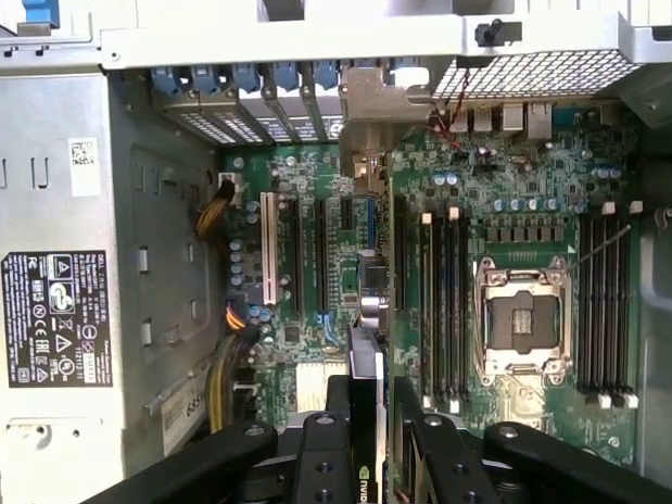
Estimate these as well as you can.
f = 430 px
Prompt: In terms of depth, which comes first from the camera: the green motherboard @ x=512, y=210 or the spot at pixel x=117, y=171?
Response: spot at pixel x=117, y=171

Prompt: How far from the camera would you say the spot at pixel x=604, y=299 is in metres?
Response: 0.330

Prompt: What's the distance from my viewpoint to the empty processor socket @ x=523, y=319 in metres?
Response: 0.334

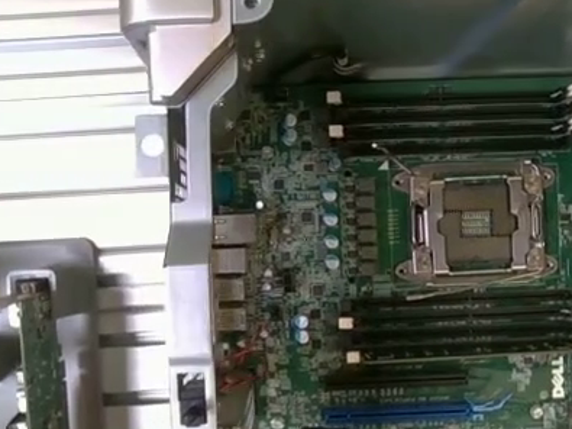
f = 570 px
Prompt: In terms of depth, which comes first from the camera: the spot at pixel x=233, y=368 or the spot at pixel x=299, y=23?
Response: spot at pixel x=299, y=23

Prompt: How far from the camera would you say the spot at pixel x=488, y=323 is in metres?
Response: 0.351

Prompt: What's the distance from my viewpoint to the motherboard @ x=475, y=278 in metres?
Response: 0.353

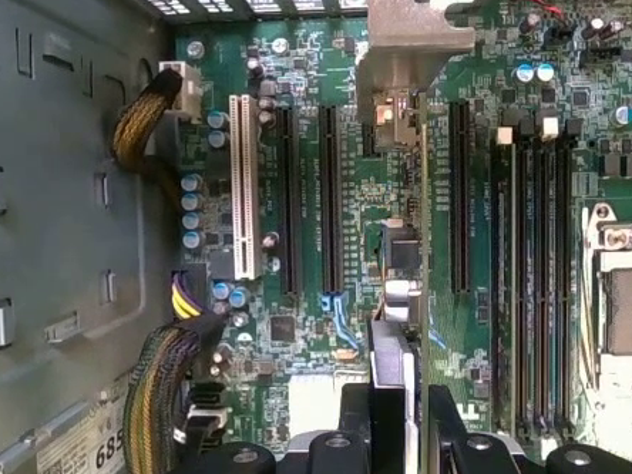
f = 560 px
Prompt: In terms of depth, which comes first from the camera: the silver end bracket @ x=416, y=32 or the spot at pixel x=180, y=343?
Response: silver end bracket @ x=416, y=32

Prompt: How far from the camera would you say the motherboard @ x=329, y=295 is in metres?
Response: 0.274

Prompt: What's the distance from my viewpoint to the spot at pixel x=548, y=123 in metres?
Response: 0.239

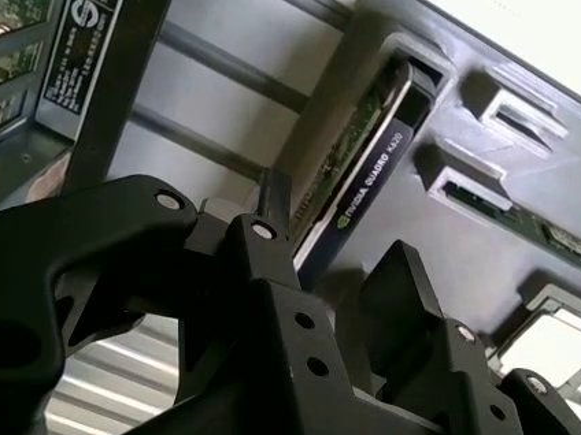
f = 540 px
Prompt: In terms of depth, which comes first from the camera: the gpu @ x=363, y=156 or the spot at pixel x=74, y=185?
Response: gpu @ x=363, y=156

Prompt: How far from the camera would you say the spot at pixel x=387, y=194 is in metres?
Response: 0.252

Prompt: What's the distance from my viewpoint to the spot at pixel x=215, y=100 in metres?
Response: 0.243

